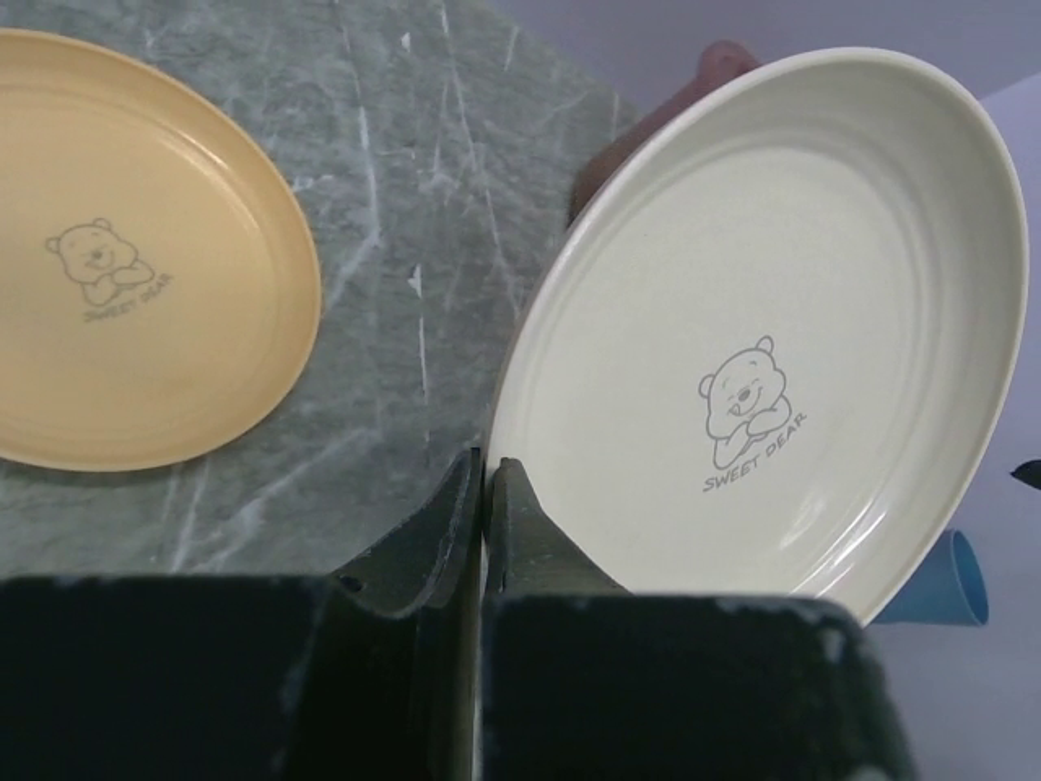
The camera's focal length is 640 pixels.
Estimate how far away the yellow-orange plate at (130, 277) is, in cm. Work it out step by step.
Actual span ~ 19.2 cm
Opposite edges: (160, 74), (160, 464)
Span in the image = 464 - 74 = 390 px
Distance = focal length * actual span / span in the image = 640 * 19.2 / 390 = 31.5 cm
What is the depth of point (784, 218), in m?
0.176
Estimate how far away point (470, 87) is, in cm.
51.8
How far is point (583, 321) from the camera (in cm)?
15.7
